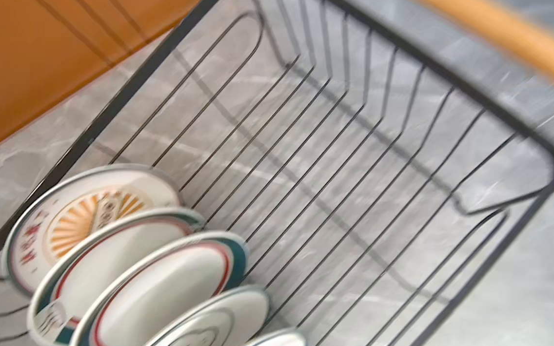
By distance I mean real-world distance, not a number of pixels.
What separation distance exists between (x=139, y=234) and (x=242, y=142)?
18.6cm

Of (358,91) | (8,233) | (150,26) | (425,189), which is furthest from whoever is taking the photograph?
(150,26)

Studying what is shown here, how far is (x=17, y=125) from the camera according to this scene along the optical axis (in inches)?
22.11

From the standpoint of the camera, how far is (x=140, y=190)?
33.4 centimetres

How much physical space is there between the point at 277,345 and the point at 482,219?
0.250 meters

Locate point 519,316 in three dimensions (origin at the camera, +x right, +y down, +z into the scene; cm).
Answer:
(23.8, 13.3, 32.0)

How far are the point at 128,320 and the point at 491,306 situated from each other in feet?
1.154

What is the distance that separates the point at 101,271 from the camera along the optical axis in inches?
11.27

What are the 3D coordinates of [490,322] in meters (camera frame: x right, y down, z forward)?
(0.213, 0.141, 0.323)

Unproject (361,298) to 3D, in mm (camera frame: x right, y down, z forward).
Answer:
(92, 130, 354)

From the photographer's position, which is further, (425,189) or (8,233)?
(425,189)

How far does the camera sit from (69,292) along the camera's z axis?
0.902ft

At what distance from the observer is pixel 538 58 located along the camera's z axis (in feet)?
0.630

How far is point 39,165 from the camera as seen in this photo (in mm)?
513

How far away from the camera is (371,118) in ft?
1.344

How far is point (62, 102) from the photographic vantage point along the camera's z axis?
54.0cm

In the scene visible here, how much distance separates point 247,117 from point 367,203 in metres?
0.191

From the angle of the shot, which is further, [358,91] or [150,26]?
[150,26]

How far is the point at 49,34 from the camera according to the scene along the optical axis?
1.550 ft

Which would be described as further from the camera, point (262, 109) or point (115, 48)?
point (115, 48)

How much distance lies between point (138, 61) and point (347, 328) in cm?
46.9

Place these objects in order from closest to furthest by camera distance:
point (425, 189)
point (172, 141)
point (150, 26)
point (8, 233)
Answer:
point (8, 233) < point (425, 189) < point (172, 141) < point (150, 26)

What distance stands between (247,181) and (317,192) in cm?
9.1
